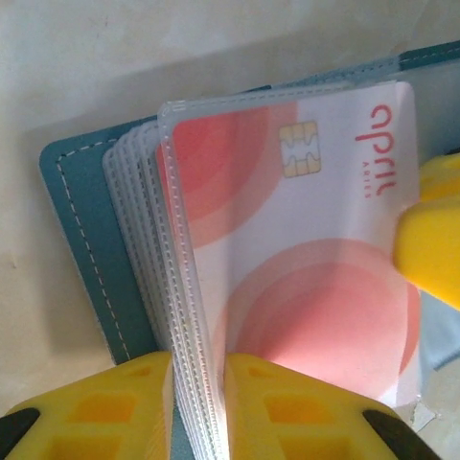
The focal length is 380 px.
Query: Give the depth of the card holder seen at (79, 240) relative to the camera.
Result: Roughly 84 millimeters.
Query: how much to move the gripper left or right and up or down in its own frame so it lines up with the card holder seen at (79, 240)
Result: Left 27 millimeters, up 34 millimeters.
